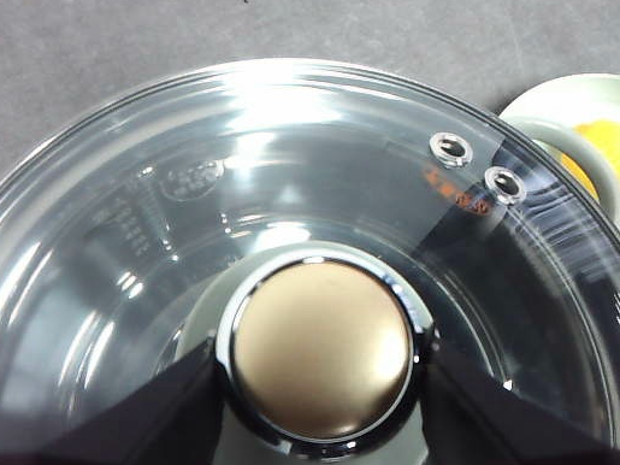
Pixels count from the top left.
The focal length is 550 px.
### How far back from the lens is the spot at column 178, row 246?
Options: 21.9 cm | 41.6 cm | 79.3 cm | 151.0 cm
21.9 cm

### How far back from the lens is the spot at column 394, row 64?
Options: 20.8 cm | 10.8 cm | 39.9 cm | 76.7 cm
39.9 cm

### How far back from the lens is the lid at column 108, row 311?
Options: 20.9 cm | 13.6 cm
20.9 cm

### How far back from the lens is the spot at column 360, row 72?
Options: 6.3 cm | 11.8 cm | 22.2 cm | 3.4 cm
22.2 cm

### How far back from the lens is the spot at column 367, row 370?
Options: 3.5 cm | 6.1 cm | 10.7 cm
10.7 cm

### How far back from the lens is the spot at column 17, row 75?
Options: 26.5 cm | 37.1 cm | 18.9 cm | 52.1 cm
37.1 cm

### What's the camera depth reading for the spot at column 89, row 117?
Options: 9.3 cm | 1.9 cm | 4.3 cm | 20.3 cm
20.3 cm

### What's the camera depth reading for the spot at column 7, row 306?
Options: 5.1 cm | 2.7 cm | 18.3 cm | 9.7 cm
18.3 cm

